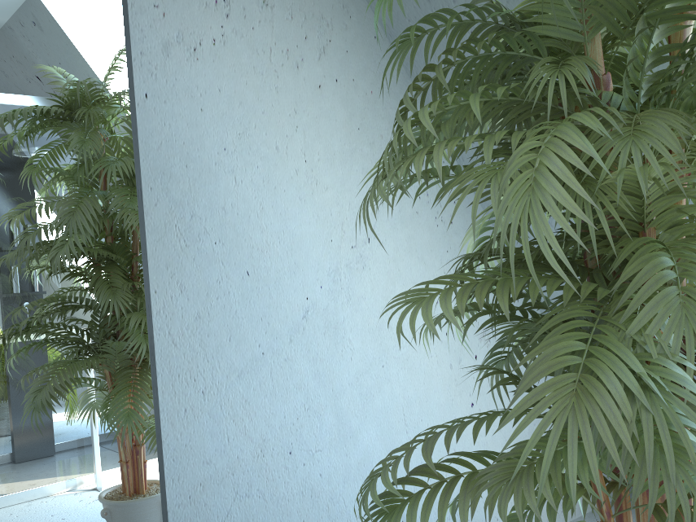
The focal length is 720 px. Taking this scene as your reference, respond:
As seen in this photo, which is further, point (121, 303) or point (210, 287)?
point (210, 287)

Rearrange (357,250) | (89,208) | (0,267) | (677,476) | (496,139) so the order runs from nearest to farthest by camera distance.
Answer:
(677,476), (496,139), (0,267), (89,208), (357,250)

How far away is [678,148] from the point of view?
90cm

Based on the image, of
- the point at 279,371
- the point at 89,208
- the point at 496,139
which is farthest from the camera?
the point at 279,371

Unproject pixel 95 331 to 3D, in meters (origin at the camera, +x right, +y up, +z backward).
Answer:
(-0.60, -0.17, -1.70)

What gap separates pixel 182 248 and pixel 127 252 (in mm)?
143

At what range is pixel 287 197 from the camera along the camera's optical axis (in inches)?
81.4

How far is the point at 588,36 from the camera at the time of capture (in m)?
1.19

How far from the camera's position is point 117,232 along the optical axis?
175 cm

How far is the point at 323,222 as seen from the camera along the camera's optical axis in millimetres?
2146

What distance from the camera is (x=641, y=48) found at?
1120 mm

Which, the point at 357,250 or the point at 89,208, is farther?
the point at 357,250

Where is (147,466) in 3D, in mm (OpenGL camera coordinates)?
(-494, -506, -1761)

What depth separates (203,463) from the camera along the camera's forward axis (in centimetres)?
184

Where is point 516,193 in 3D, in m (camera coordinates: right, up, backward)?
(0.19, 0.08, -0.83)

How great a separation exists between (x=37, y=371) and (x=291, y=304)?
0.71m

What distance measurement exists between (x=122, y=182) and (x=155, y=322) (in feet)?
1.17

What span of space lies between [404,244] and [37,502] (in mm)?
1309

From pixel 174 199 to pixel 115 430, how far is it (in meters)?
0.59

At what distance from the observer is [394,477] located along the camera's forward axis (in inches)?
42.5

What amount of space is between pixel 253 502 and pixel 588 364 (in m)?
1.31

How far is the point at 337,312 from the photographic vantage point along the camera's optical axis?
2.16 meters
